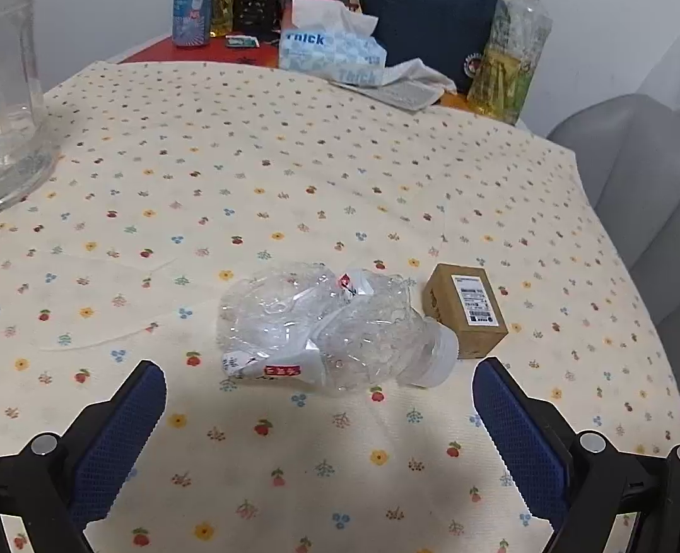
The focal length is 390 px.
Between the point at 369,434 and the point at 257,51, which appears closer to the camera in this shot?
the point at 369,434

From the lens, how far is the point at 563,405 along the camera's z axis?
0.622 ft

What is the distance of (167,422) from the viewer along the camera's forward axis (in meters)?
0.146

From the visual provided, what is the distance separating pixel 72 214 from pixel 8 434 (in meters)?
0.155

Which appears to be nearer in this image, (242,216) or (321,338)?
(321,338)

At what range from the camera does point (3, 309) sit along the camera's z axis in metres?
0.154

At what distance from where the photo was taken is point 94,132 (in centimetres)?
28.7

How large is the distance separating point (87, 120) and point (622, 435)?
0.509 meters

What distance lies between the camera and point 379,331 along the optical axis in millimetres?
154

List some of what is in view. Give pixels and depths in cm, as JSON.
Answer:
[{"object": "blue tissue box", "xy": [332, 52], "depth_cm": 42.8}, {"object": "crushed plastic bottle", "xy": [335, 336], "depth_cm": 14.7}]

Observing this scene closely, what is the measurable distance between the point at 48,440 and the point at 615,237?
2.316ft

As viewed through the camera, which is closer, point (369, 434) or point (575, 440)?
point (575, 440)

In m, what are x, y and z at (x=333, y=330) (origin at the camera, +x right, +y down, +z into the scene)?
(-0.002, 0.021, 0.149)

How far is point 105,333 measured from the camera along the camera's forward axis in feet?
0.543

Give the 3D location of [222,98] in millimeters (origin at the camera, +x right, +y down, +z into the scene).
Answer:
(-126, -192, 375)

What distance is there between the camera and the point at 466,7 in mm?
457

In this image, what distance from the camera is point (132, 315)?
17.7cm

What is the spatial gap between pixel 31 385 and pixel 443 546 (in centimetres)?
19.7
